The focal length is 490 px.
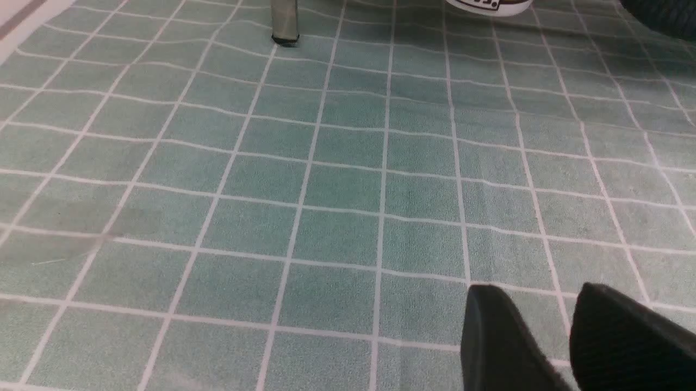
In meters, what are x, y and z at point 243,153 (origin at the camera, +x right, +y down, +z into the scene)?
(-0.068, -0.031, 0.314)

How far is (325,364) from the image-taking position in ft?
0.73

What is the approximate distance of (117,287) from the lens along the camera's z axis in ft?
0.79

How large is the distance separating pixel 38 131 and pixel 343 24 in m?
0.26

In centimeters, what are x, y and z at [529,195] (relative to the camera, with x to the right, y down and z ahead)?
(11.3, -0.4, 31.1)

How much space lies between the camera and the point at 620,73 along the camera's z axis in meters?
0.43

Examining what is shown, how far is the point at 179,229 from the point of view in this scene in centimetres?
26.7

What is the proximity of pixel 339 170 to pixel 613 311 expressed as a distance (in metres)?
0.22

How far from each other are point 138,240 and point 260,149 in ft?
0.31

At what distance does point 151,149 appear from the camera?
1.013 feet

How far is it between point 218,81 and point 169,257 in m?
0.16

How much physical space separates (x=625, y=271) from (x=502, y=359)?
0.23m

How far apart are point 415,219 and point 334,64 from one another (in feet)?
0.56

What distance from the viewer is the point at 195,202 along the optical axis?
28.2 cm

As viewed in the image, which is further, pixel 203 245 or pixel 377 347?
pixel 203 245

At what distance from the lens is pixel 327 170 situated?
310mm

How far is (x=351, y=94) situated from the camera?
0.37m

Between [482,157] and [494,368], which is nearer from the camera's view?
[494,368]

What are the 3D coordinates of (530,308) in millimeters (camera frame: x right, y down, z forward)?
(92, 55, 252)

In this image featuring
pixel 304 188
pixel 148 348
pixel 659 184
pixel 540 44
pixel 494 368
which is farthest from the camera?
pixel 540 44

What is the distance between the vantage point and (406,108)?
363 mm

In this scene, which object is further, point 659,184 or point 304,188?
point 659,184

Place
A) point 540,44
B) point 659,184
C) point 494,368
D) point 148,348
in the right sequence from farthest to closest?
point 540,44 → point 659,184 → point 148,348 → point 494,368
